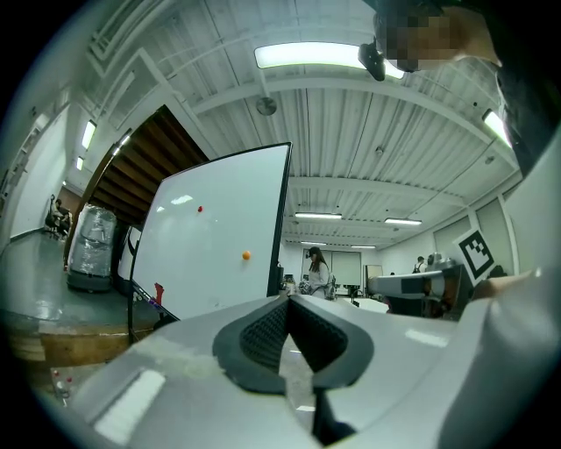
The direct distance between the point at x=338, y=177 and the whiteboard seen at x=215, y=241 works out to 2421 mm.
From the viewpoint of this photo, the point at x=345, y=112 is 1188 mm away.
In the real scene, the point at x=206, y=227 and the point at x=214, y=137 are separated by 1802 mm, point to point.
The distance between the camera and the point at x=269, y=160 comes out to 563 mm.
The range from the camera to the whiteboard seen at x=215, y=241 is 494 mm.
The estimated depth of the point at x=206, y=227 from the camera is 535 mm.
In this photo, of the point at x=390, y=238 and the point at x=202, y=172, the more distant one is the point at x=390, y=238.
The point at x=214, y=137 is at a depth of 1594 mm.
